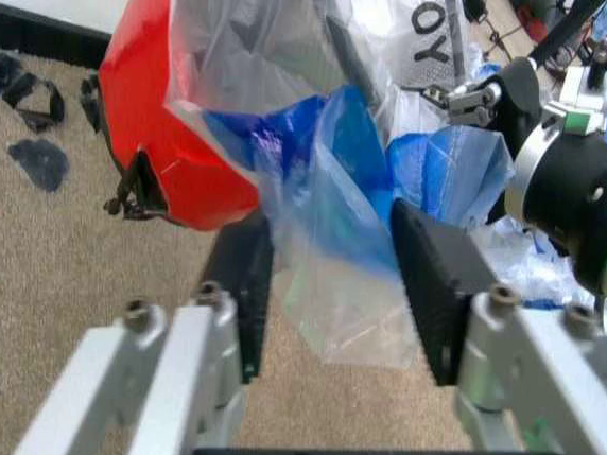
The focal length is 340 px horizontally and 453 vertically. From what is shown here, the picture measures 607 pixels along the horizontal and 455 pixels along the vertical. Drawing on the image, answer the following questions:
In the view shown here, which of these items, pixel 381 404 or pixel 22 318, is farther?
pixel 381 404

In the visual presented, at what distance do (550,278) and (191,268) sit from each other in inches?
29.65

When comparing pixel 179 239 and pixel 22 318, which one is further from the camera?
pixel 179 239

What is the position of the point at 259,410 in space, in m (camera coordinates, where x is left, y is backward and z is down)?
(0.055, -0.434, 0.173)

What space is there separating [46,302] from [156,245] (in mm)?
130

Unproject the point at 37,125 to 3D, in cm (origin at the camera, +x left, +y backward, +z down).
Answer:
(34.4, -44.3, -9.9)

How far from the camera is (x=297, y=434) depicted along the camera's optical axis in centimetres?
44.7

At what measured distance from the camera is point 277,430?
0.436 m

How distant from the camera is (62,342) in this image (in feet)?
1.222

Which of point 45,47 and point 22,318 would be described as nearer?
point 22,318

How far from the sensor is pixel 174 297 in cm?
45.0

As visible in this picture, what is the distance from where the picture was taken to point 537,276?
762 millimetres

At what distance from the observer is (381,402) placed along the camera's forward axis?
538 mm

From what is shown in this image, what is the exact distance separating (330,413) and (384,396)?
11.0 cm

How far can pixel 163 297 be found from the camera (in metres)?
0.443

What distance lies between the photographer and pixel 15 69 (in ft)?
1.480

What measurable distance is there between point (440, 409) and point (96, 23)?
2.313ft

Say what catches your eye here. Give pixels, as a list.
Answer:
- garbage bag (335,210)
